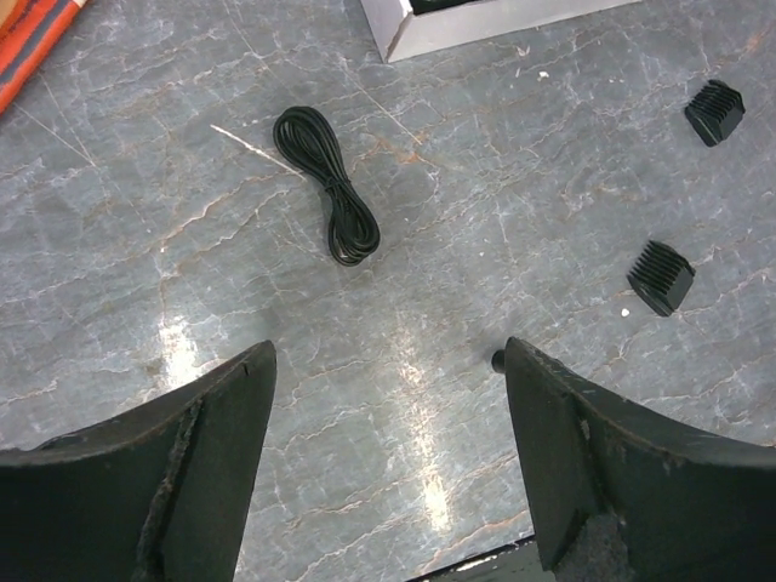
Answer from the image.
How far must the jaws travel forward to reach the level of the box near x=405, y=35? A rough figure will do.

24cm

